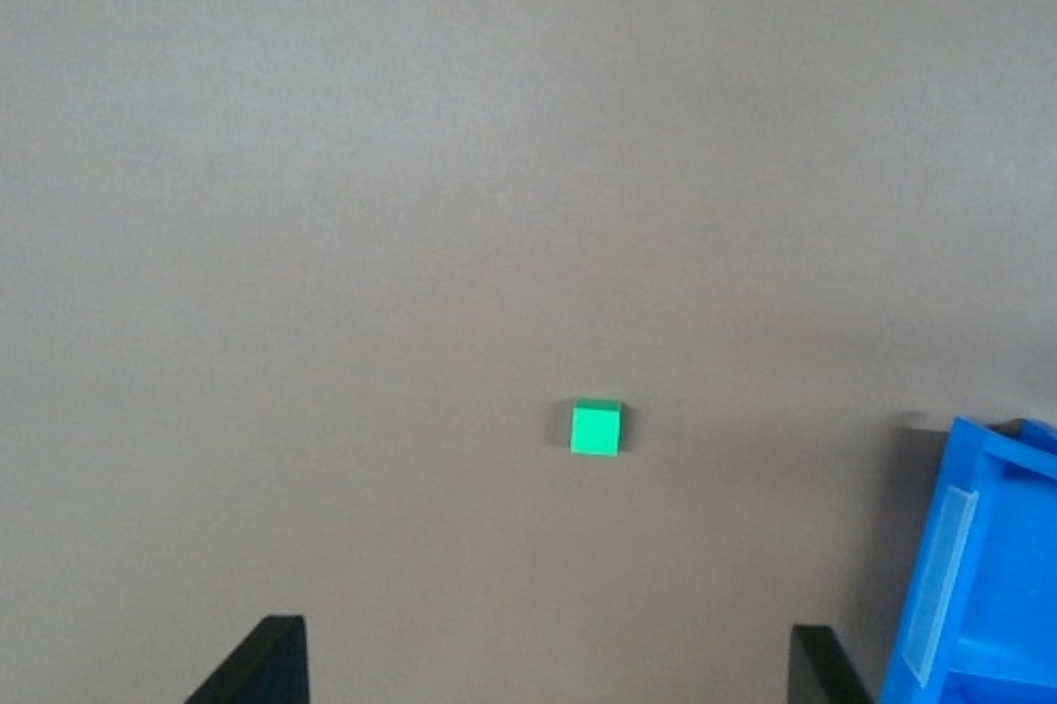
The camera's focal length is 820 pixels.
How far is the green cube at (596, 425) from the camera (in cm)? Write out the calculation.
True size ≈ 4.2 cm
Endpoints: (594, 455), (598, 401)
Size in the image = √((598 - 594)² + (455 - 401)²) = 54 px
Distance = focal length × true size / size in the image = 820 × 4.2 / 54 = 63.8 cm
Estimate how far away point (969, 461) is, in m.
0.580
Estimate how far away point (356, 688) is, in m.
0.701
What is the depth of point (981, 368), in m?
0.626
